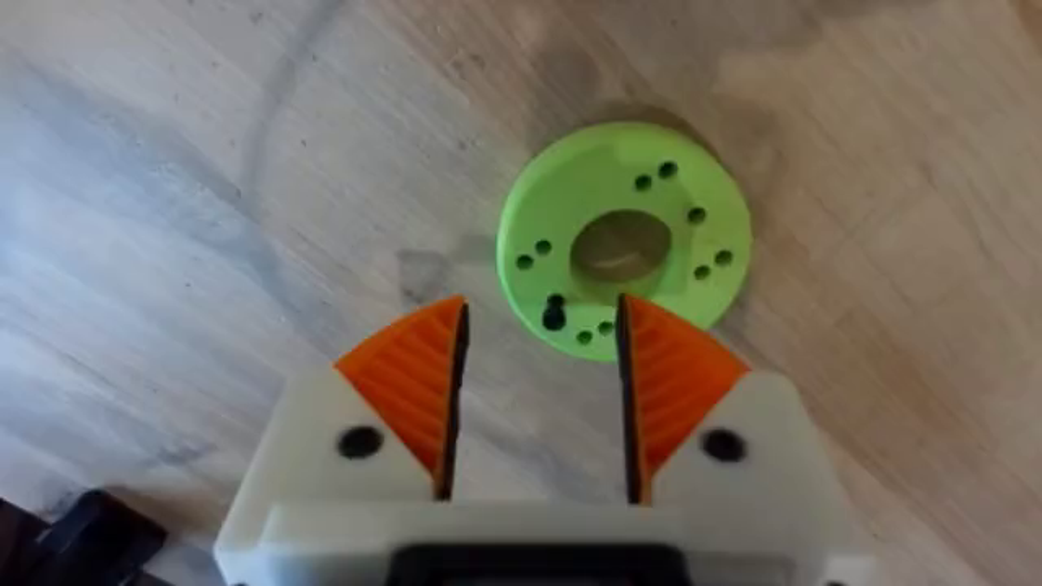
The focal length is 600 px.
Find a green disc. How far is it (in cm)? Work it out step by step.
Pixel: (603, 236)
Edge pixels: (501, 277), (741, 196)
Apparent span = sqrt((741 - 501)^2 + (277 - 196)^2) = 253 px
Real span ≈ 8.5 cm
Depth = focal length * real span / apparent span = 600 * 8.5 / 253 = 20.2 cm
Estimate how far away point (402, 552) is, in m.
0.09
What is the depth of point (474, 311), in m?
0.24
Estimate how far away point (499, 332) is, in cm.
24.5
